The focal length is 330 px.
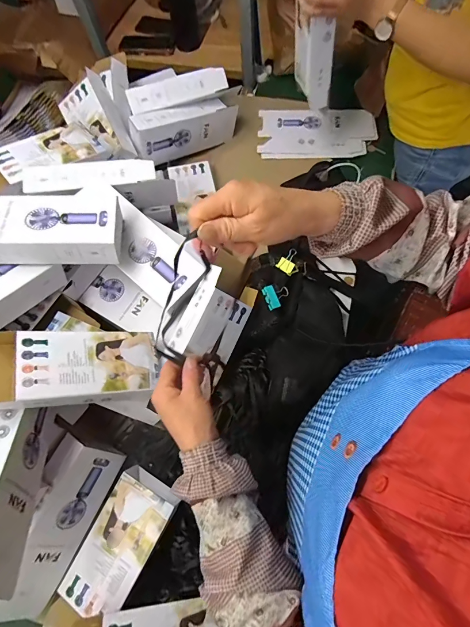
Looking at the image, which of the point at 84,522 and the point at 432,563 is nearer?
the point at 432,563

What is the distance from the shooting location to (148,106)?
28.32 inches

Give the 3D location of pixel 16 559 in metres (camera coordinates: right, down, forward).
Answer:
(-0.259, 0.291, 0.396)

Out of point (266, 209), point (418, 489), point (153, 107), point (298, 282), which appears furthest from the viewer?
point (153, 107)

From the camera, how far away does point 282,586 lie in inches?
12.46

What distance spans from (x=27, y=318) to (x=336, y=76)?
3.074 ft

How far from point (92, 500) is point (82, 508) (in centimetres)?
1.7

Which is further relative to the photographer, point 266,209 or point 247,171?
point 247,171

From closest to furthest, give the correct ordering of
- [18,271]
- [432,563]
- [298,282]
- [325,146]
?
1. [432,563]
2. [18,271]
3. [298,282]
4. [325,146]

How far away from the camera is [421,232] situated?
0.323 metres

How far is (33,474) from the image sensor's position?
44.7 centimetres

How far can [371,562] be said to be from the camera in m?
0.215

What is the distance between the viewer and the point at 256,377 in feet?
1.908

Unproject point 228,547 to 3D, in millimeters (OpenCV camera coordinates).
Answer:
(-7, 226, 323)

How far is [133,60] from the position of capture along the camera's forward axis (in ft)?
3.427

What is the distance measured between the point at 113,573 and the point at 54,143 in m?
0.750

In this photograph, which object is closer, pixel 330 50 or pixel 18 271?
pixel 18 271

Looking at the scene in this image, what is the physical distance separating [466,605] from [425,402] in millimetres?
115

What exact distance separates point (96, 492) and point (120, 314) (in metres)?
0.297

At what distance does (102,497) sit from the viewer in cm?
55.4

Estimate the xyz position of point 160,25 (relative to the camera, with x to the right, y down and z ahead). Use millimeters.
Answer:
(-234, -911, 1058)

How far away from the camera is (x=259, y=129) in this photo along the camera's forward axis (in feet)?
2.814

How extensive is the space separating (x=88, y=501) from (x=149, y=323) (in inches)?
11.95
